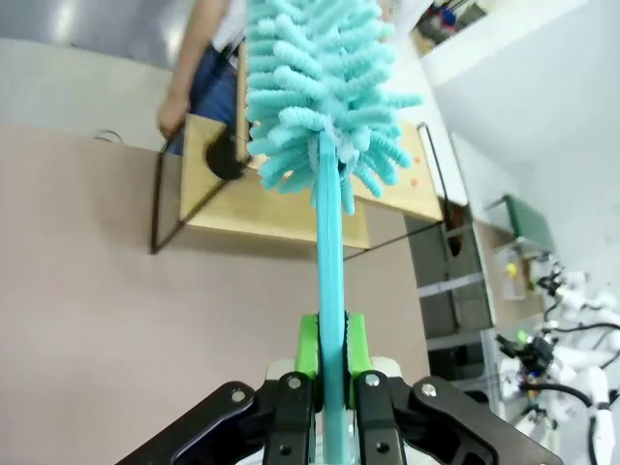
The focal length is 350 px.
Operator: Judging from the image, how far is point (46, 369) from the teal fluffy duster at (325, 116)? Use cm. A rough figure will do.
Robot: 57 centimeters
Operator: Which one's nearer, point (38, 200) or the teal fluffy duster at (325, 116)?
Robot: the teal fluffy duster at (325, 116)
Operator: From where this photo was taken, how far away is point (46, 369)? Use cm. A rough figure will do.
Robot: 41 centimeters
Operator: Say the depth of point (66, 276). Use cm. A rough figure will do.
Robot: 48 centimeters
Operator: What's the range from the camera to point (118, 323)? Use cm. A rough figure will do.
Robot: 52 centimeters
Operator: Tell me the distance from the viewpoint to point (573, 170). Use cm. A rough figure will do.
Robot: 275 centimeters
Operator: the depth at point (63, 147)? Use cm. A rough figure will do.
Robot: 53 centimeters
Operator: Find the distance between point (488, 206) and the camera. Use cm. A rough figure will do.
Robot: 203 centimeters
